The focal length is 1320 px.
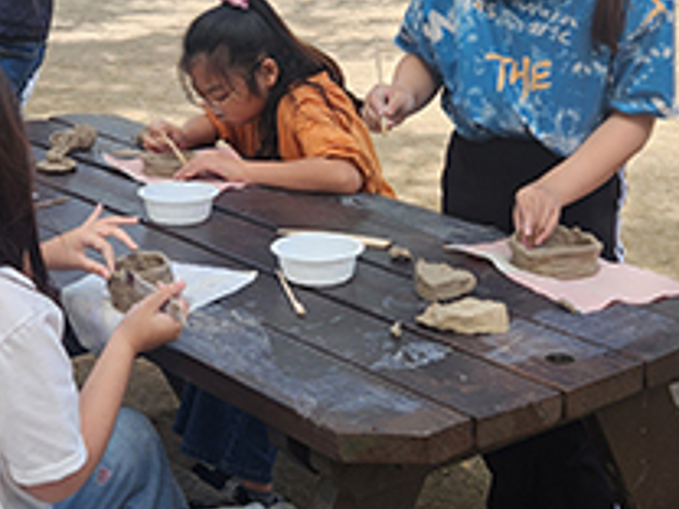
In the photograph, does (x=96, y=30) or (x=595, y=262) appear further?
(x=96, y=30)

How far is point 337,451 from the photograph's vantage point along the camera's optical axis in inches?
66.3

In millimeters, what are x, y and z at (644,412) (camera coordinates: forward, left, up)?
(2091, -465, -240)

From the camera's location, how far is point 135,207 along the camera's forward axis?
273 centimetres

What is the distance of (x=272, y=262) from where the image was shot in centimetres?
235

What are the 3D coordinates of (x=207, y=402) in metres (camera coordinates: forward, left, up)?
(2.88, 0.29, -0.32)

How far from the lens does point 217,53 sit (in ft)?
9.33

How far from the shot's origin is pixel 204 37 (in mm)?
2832

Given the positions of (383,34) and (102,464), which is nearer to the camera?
(102,464)

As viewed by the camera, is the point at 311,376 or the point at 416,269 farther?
the point at 416,269

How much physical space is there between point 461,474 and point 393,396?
151 cm

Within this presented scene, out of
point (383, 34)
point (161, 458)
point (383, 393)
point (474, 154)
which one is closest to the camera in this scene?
point (383, 393)

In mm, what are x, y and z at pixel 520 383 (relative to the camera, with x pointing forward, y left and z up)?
(1848, -245, -175)

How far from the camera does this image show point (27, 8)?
412 cm

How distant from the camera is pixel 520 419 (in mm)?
1786

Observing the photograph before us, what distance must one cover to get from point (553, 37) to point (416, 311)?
0.66 m

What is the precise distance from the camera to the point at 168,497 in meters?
2.22

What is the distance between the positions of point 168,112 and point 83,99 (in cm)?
55

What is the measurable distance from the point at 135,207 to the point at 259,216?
0.96ft

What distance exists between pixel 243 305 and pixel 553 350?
51 centimetres

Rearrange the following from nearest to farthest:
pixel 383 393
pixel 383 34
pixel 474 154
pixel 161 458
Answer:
pixel 383 393
pixel 161 458
pixel 474 154
pixel 383 34

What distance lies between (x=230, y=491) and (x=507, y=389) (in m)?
1.19

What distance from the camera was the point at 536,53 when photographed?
2.48m
